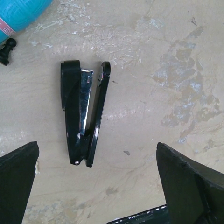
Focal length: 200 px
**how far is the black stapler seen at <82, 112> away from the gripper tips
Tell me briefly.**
roughly 131 mm

